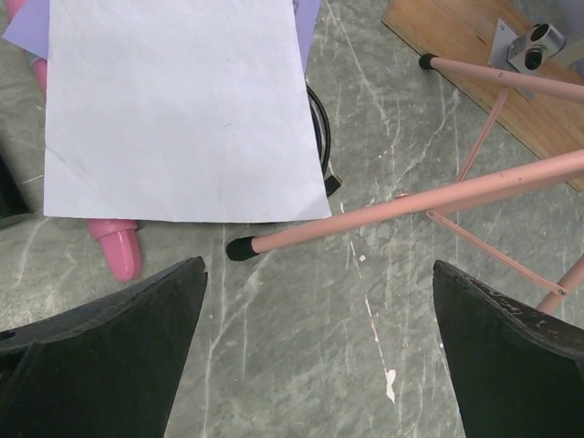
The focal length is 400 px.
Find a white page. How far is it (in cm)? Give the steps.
Position in the image: (182, 136)
Edge pixels: (46, 111), (309, 111)
Size in the image = 309 - 46 = 263 px
Actual size ≈ 20.9 cm
Depth = focal length * actual size / size in the image = 400 * 20.9 / 263 = 31.8 cm
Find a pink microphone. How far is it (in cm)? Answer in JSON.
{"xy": [112, 232], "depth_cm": 28.1}
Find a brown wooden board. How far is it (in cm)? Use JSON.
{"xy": [445, 27], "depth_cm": 54.1}
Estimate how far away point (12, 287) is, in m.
0.270
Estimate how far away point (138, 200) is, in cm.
27.1
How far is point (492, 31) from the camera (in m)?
0.594
